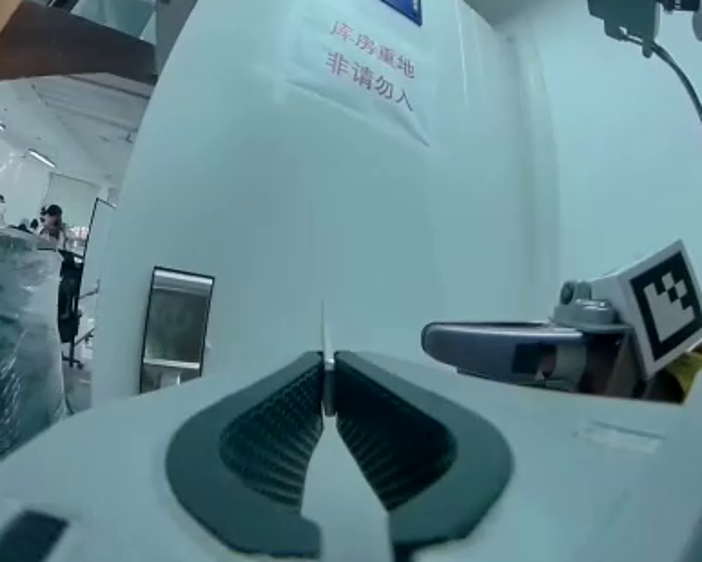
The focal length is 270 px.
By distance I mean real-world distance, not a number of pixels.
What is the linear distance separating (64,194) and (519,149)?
490.9cm

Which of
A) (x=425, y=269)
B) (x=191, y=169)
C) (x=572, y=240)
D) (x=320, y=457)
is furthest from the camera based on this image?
(x=572, y=240)

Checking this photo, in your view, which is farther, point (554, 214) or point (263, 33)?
point (554, 214)

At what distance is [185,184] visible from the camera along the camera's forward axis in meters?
0.268

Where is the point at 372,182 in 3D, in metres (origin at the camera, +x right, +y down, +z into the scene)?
(0.036, -0.151, 0.404)

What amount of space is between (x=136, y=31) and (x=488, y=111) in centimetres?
393.3

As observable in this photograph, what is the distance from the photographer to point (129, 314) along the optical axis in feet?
0.830

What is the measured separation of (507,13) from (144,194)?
1301 mm

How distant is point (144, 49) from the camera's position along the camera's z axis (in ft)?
3.154

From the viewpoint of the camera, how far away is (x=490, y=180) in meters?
0.577

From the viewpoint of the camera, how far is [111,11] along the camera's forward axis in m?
1.398

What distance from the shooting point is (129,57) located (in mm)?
824

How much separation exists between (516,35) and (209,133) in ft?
3.594

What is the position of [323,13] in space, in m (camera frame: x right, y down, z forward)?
(-0.034, -0.446, 0.325)

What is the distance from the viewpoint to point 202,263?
0.957 feet

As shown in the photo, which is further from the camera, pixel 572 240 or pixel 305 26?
pixel 572 240

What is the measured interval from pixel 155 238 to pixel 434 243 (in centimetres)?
43.4

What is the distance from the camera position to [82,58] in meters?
0.468

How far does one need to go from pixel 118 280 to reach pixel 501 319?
720mm

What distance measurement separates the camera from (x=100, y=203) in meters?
1.809

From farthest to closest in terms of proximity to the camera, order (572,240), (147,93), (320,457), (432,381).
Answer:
(147,93), (572,240), (320,457), (432,381)

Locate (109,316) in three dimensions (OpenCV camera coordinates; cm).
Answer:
(-26.3, 5.2, 24.1)
